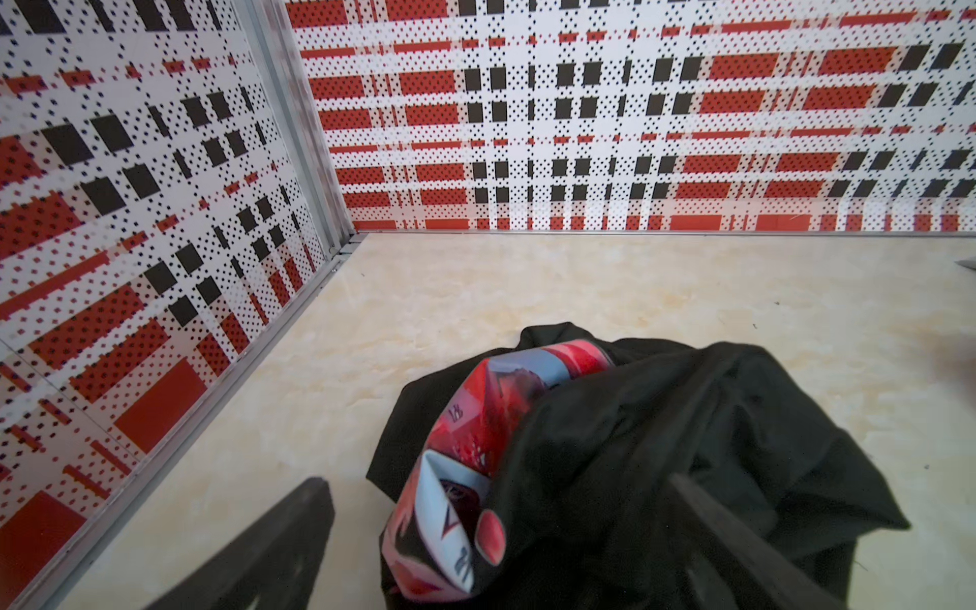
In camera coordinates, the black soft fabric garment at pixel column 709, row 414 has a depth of 132 millimeters.
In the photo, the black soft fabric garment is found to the right of the gripper.
